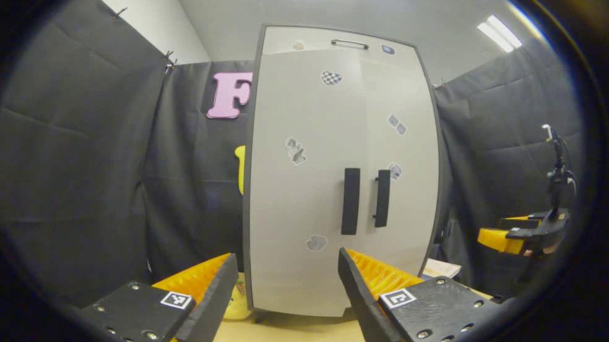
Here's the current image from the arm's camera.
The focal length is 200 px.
Question: What is the true 3D distance from the point seen at (318, 180) to the spot at (249, 244) in inches? Number only.
Answer: 9.6

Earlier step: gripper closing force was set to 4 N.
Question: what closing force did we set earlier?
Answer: 4 N

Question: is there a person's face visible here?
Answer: no

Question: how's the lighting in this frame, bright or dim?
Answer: bright

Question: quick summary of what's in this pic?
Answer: A wide-angle gripper view of a pale cabinet with dark handles and stickers, with black fabric hung around it and a pink letter F on the left.

